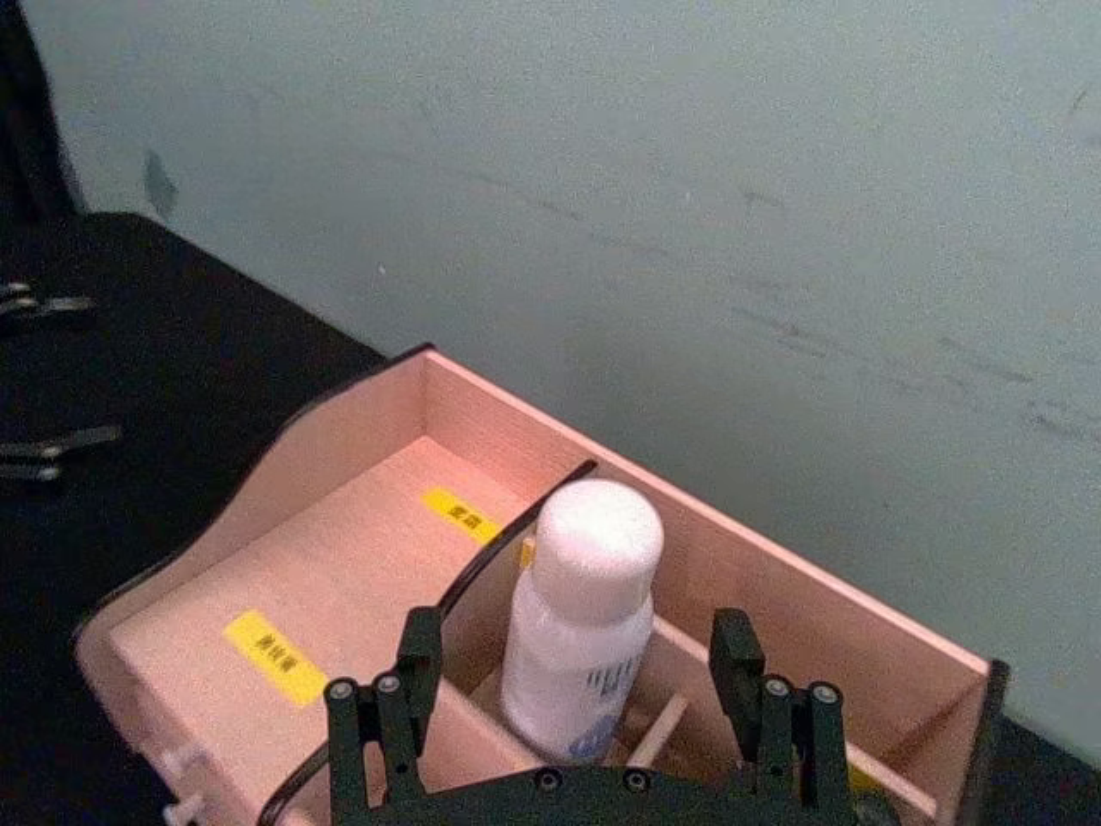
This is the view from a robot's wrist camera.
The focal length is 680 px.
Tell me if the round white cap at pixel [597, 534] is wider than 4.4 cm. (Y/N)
N
